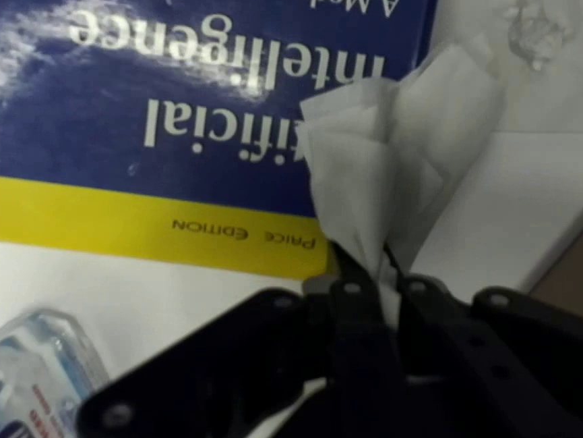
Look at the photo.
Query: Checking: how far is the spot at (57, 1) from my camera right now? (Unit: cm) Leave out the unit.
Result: 16.1
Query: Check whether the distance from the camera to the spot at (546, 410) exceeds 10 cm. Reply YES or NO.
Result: NO.
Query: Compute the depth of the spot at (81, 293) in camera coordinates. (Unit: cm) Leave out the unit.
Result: 22.5
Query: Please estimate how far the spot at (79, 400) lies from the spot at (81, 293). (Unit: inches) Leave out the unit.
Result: 1.9
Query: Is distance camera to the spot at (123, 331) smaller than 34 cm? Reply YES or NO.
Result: YES.
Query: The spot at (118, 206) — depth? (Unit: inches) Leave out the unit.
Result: 6.9
